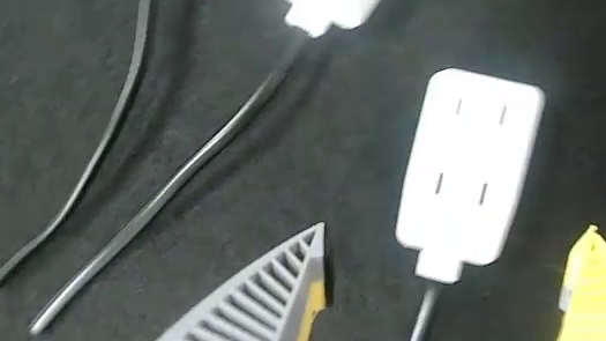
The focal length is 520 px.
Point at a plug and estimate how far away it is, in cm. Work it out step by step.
Location: (478, 124)
Edge pixels: (439, 281), (490, 76)
Span in pixels = sqrt((490 - 439)^2 + (281 - 76)^2) = 211 px
Actual span ≈ 5.8 cm
Depth = focal length * actual span / span in pixels = 520 * 5.8 / 211 = 14.3 cm
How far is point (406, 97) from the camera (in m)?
0.165
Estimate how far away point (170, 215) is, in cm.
17.3
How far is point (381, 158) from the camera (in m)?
0.164
